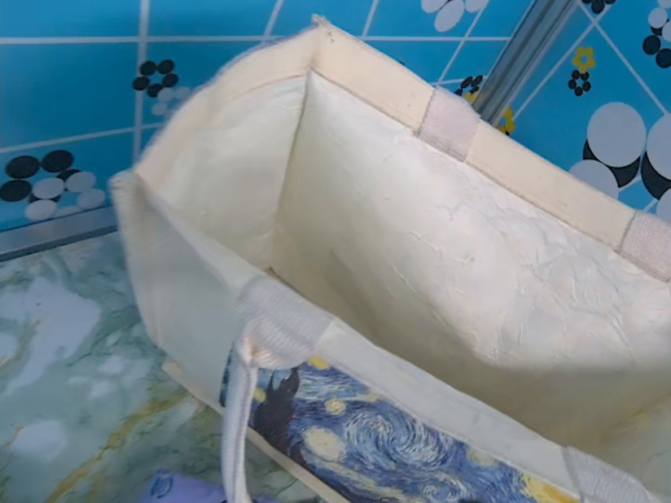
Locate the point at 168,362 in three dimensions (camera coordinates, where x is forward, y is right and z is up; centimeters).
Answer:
(46.1, -13.3, -8.2)

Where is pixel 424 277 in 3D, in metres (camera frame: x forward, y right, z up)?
(0.384, 0.065, -0.016)

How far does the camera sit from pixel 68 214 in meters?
0.541

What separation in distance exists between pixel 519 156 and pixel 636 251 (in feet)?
0.308

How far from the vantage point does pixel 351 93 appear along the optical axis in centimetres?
32.7

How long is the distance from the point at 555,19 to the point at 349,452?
0.594 m

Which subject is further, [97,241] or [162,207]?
[97,241]

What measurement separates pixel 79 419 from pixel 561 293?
14.06 inches

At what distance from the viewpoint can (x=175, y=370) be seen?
0.455m

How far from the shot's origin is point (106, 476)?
412mm

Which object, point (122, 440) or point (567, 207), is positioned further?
point (122, 440)

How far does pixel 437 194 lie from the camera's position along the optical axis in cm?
35.3

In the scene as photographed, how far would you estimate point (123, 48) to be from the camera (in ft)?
1.446

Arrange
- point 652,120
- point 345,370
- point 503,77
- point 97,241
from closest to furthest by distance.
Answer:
point 345,370
point 97,241
point 652,120
point 503,77

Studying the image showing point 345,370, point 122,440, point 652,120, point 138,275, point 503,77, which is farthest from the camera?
point 503,77

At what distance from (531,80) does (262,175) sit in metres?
0.525

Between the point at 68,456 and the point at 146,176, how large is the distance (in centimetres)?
25.1

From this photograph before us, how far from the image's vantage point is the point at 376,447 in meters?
0.329

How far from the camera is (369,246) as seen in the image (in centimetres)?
39.4

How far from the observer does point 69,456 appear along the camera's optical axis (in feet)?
1.350

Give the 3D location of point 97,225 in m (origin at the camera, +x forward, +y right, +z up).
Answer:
(0.520, -0.215, 0.025)

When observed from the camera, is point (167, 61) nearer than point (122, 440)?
No

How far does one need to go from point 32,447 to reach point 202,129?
0.263 meters
